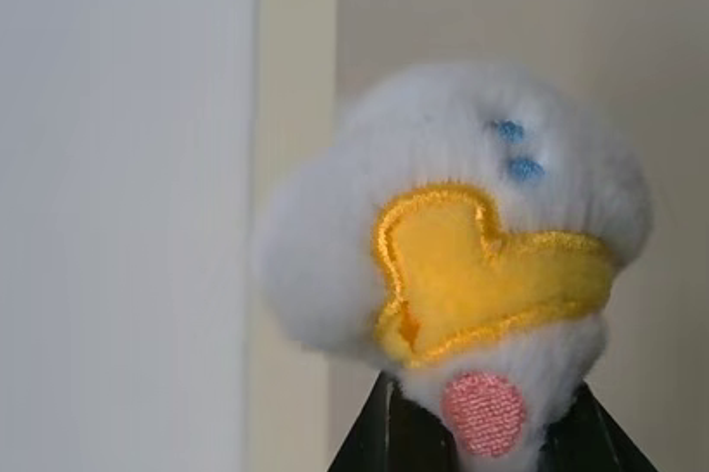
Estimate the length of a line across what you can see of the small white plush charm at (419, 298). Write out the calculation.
Real span ~ 4.0 cm
Edge pixels: (258, 234), (590, 366)
Span in pixels = sqrt((590 - 258)**2 + (366 - 234)**2) = 357 px
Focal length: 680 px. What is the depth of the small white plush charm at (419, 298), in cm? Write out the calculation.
Depth = focal length * real span / span in pixels = 680 * 4.0 / 357 = 7.6 cm
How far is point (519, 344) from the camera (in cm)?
6.9
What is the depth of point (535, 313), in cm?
6.9
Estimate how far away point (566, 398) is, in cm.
7.2
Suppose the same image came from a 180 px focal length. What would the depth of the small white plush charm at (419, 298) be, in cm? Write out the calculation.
Depth = focal length * real span / span in pixels = 180 * 4.0 / 357 = 2.0 cm
